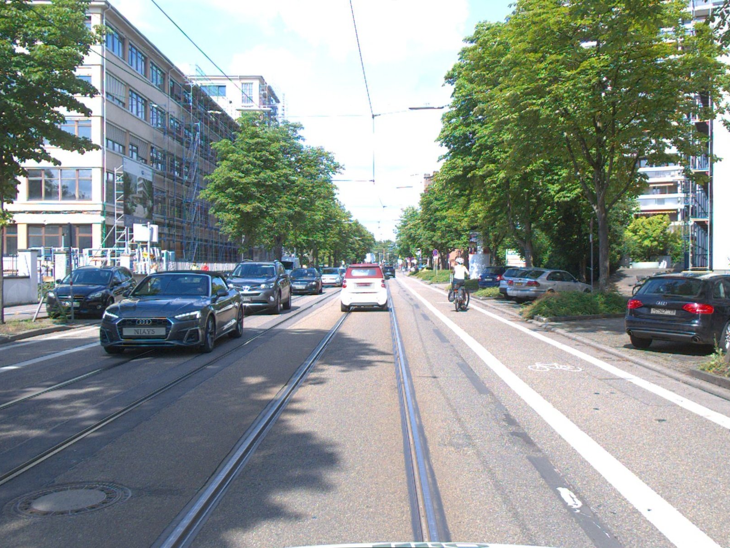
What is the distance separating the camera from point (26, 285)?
89.3 ft

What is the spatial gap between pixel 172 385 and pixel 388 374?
2.92m

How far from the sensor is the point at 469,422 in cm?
727

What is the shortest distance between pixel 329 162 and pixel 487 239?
17.0m

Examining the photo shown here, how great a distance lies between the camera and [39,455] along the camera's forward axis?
6.13 meters

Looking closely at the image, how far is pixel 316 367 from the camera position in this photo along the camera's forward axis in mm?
11203

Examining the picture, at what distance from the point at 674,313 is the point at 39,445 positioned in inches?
417

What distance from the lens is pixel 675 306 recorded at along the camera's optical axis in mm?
12448

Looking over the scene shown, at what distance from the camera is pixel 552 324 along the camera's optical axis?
19.0 m

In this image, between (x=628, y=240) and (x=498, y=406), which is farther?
(x=628, y=240)

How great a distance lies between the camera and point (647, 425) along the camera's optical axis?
7203mm

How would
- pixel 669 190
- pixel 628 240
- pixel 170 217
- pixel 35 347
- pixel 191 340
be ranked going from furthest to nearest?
pixel 669 190, pixel 170 217, pixel 628 240, pixel 35 347, pixel 191 340

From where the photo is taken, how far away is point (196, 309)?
13.0 meters

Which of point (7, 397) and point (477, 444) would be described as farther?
point (7, 397)

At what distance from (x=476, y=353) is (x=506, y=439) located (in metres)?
6.47

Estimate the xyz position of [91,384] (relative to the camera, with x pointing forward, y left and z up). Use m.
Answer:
(9.83, 3.59, -1.38)

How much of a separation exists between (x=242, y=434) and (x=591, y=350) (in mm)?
8813

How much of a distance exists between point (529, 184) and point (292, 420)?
30.3 metres

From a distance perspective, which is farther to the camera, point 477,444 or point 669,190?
point 669,190

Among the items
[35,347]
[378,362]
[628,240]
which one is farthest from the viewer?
[628,240]

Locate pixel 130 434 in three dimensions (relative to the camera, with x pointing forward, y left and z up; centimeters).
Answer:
(690, 217, -141)

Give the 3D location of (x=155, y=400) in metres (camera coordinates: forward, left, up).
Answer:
(8.59, 2.41, -1.39)

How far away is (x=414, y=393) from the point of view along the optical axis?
8963mm
